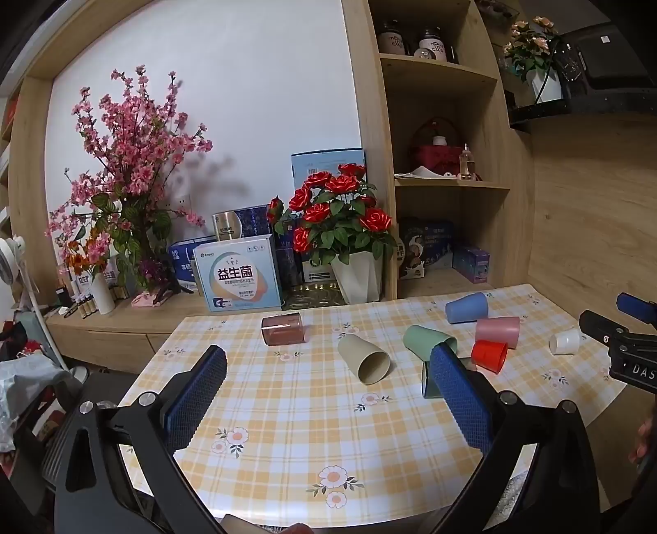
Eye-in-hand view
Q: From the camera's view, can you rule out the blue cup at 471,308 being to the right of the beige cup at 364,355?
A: no
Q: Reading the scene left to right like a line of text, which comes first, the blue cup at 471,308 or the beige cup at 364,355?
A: the beige cup
